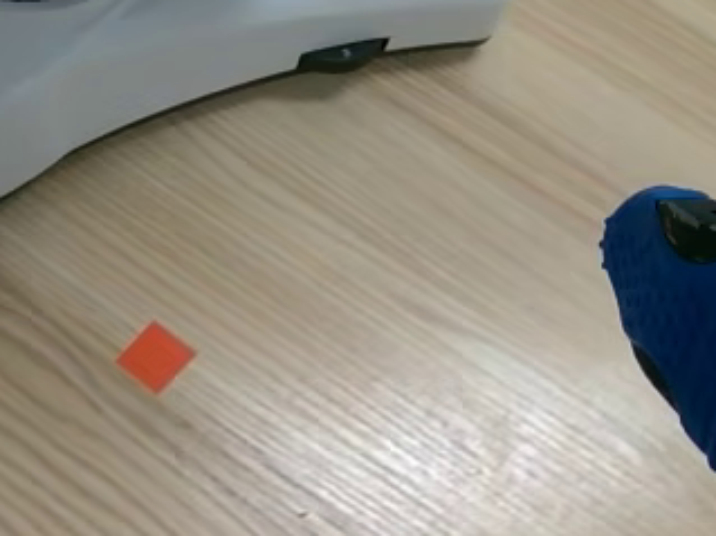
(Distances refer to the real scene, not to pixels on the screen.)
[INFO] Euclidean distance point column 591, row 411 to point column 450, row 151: 4.7 inches
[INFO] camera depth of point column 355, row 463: 11.7 inches
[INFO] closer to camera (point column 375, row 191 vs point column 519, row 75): point column 375, row 191
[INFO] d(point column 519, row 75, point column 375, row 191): 4.1 inches
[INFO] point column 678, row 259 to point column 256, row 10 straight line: 9.3 inches
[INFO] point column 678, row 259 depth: 4.1 inches
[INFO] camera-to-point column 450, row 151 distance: 14.6 inches
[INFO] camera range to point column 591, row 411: 13.1 inches
